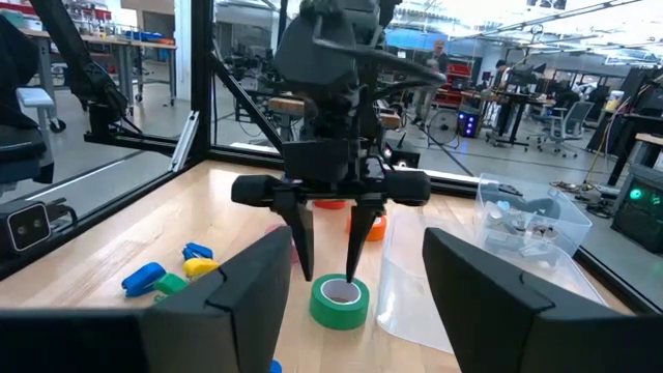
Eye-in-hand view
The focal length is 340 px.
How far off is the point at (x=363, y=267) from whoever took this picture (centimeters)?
44.0 centimeters.
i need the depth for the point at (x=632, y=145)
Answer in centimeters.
342.5 centimeters.
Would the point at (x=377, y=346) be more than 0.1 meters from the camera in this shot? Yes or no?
Yes.
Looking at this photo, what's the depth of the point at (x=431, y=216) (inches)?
24.7 inches.
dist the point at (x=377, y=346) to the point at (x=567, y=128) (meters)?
5.493 meters.
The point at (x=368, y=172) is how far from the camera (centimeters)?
30.2 centimeters.
